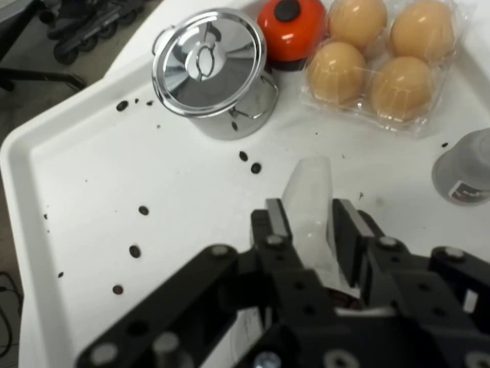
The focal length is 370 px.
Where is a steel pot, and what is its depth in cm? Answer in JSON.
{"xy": [215, 87], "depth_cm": 29.1}
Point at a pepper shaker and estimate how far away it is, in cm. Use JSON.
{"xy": [476, 169], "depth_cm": 22.9}
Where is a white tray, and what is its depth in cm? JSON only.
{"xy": [95, 164], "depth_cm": 39.4}
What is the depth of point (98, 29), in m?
1.39
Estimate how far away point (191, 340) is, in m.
0.10
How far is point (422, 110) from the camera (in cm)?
26.8
